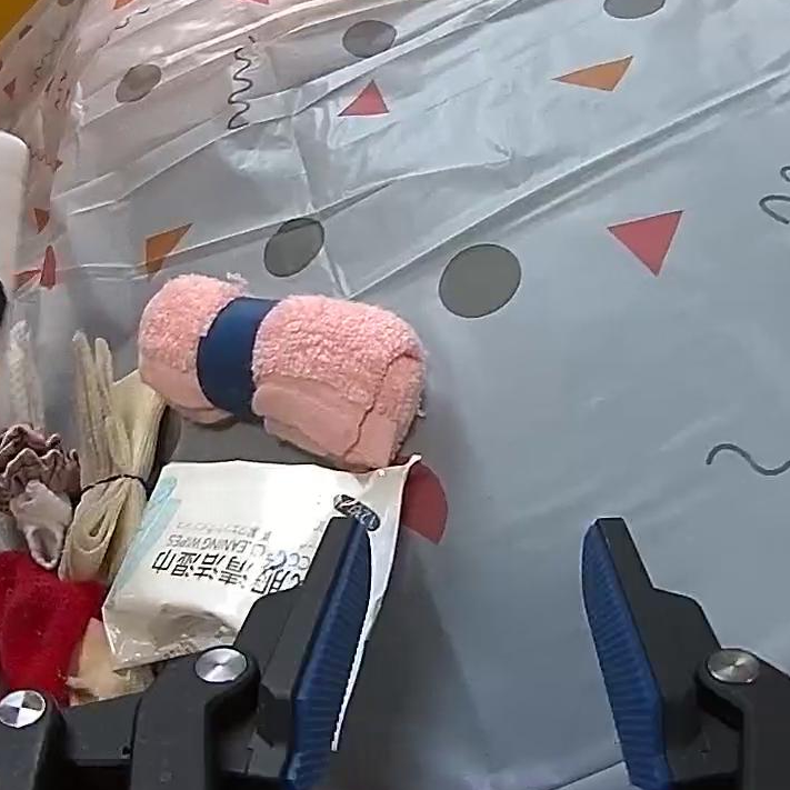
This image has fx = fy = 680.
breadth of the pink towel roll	4.3 centimeters
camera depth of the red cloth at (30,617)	20.2 centimeters
